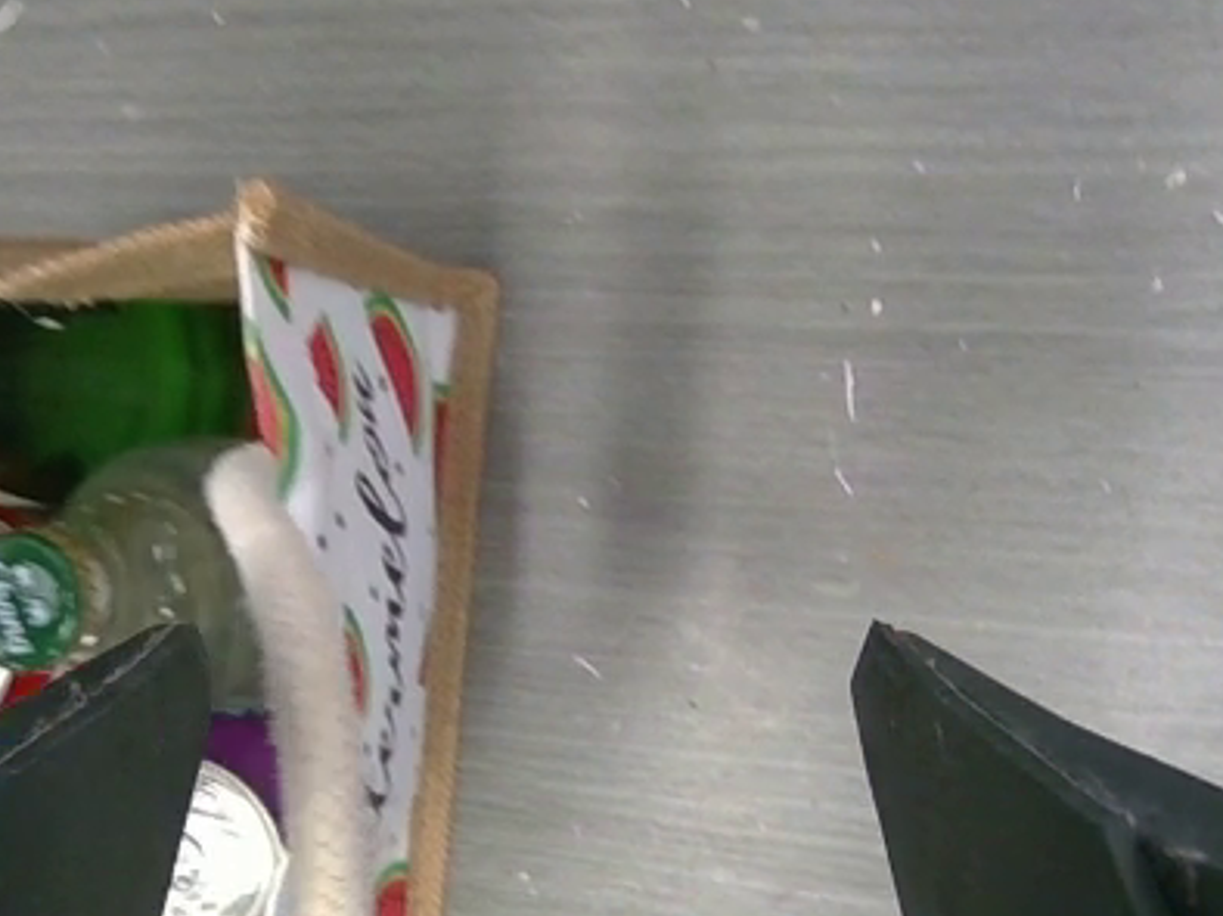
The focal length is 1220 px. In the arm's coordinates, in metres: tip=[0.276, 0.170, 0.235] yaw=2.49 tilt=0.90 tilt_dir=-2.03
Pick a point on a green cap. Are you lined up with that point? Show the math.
Green cap: at (26, 588)
Where the gripper would land, going straight down: (714, 573)
Offset right in the picture ≈ -0.111 m
Offset up in the picture ≈ 0.004 m
Picture right, in the arm's axes = (cos(yaw), sin(yaw)) = (cos(2.49), sin(2.49)) = (-0.795, 0.606)
Picture up, in the arm's axes = (-sin(yaw), cos(yaw)) = (-0.606, -0.795)
Move = offset right × picture right + offset up × picture up = -0.111 × (-0.795, 0.606) + 0.004 × (-0.606, -0.795) = (0.086, -0.070) m
Goal = tip + move = (0.276, 0.170) + (0.086, -0.070) = (0.362, 0.100) m
Length of the move = √(0.086² + (-0.070)²) = 0.111 m
Lined up (within 0.02 m)? 0.111 ≥ 0.02, so no
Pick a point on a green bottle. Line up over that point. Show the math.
Green bottle: at (20, 395)
Where the gripper would land, going straight down: (714, 573)
Offset right in the picture ≈ -0.143 m
Offset up in the picture ≈ 0.043 m
Picture right, in the arm's axes = (cos(yaw), sin(yaw)) = (cos(2.49), sin(2.49)) = (-0.795, 0.606)
Picture up, in the arm's axes = (-sin(yaw), cos(yaw)) = (-0.606, -0.795)
Move = offset right × picture right + offset up × picture up = -0.143 × (-0.795, 0.606) + 0.043 × (-0.606, -0.795) = (0.088, -0.121) m
Goal = tip + move = (0.276, 0.170) + (0.088, -0.121) = (0.364, 0.049) m
Length of the move = √(0.088² + (-0.121)²) = 0.150 m
Lined up before moving (within 0.02 m)? 0.150 ≥ 0.02, so no
